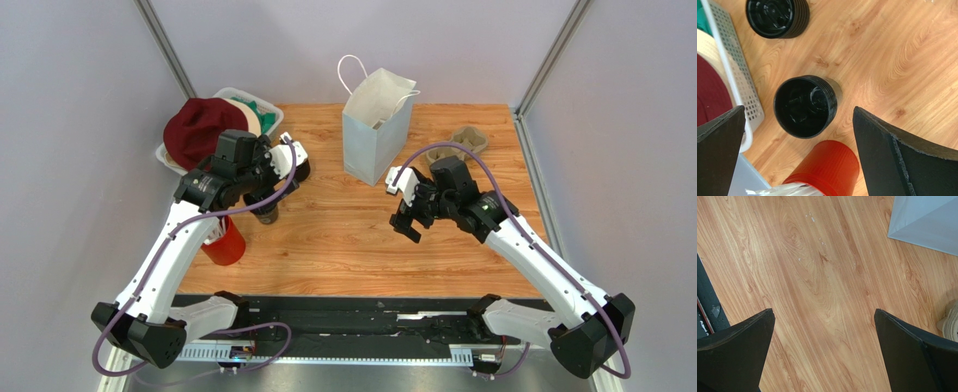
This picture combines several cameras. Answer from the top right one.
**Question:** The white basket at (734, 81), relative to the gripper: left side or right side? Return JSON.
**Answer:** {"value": "left"}

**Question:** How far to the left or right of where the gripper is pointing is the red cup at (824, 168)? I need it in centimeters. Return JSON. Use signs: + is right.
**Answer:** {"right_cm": 3.9}

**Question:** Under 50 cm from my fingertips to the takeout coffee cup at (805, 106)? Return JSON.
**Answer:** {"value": true}

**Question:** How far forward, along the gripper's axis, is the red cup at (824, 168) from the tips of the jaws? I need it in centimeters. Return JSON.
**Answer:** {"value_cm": 2.0}

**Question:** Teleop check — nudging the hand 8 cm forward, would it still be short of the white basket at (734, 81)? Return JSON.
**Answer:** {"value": true}

